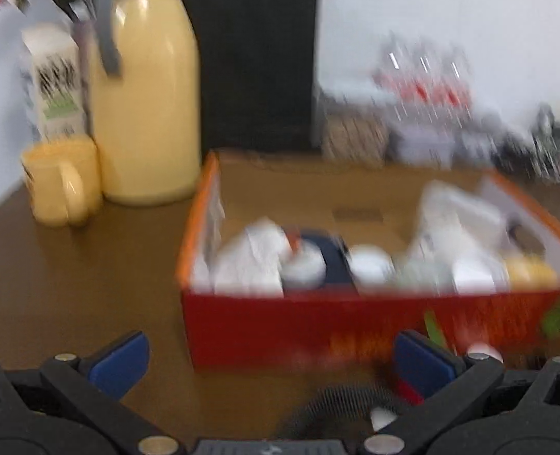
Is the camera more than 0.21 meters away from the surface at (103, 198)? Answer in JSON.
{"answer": true}
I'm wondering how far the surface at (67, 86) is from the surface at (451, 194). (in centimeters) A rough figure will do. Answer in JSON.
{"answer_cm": 50}
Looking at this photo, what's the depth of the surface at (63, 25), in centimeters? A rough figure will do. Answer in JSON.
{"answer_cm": 45}
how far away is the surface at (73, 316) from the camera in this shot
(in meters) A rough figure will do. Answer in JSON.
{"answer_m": 0.27}
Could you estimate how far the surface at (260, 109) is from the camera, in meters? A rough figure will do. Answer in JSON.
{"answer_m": 0.56}
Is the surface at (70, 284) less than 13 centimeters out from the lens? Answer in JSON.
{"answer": false}
